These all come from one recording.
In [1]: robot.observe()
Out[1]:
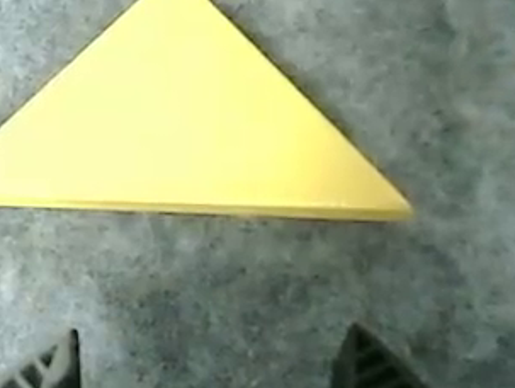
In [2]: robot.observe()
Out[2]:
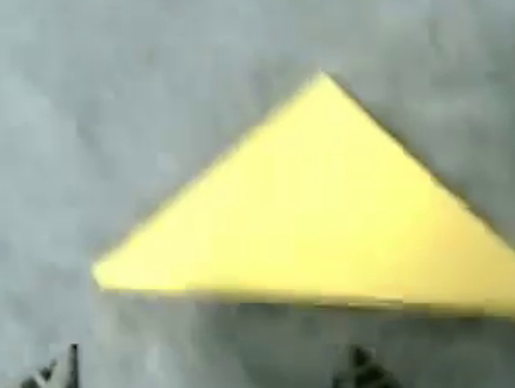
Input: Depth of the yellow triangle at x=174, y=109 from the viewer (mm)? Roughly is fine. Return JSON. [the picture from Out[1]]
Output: {"estimate_mm": 136}
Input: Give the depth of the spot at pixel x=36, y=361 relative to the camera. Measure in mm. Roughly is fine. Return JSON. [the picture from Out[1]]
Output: {"estimate_mm": 112}
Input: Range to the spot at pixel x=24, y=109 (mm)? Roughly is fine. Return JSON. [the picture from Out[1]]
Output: {"estimate_mm": 140}
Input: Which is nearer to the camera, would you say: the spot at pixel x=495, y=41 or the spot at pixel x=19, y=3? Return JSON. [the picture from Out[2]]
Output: {"estimate": "spot at pixel x=495, y=41"}
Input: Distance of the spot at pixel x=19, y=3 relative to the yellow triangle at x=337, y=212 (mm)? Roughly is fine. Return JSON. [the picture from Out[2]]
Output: {"estimate_mm": 99}
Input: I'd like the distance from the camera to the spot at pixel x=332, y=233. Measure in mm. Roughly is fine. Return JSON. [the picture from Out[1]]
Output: {"estimate_mm": 135}
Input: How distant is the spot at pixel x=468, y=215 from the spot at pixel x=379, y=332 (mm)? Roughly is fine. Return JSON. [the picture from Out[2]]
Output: {"estimate_mm": 26}
